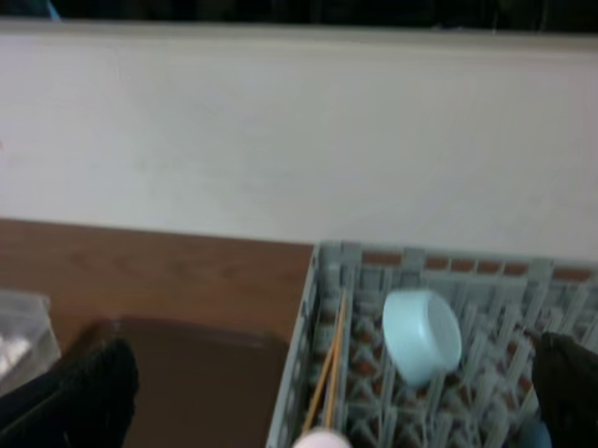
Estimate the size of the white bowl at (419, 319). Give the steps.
Physical span ≈ 10.0 cm
Opposite edges: (412, 289), (431, 377)
Span in pixels = √((431 − 412)² + (377 − 289)²) = 90 px
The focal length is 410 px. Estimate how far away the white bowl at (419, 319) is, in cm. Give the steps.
Distance = focal length × physical span ÷ span in pixels = 410 × 10.0 ÷ 90 = 45.6 cm
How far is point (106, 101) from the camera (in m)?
0.69
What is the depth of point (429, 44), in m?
0.59
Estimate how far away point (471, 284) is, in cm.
61.5
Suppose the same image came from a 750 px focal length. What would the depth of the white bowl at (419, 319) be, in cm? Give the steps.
Distance = focal length × physical span ÷ span in pixels = 750 × 10.0 ÷ 90 = 83.3 cm
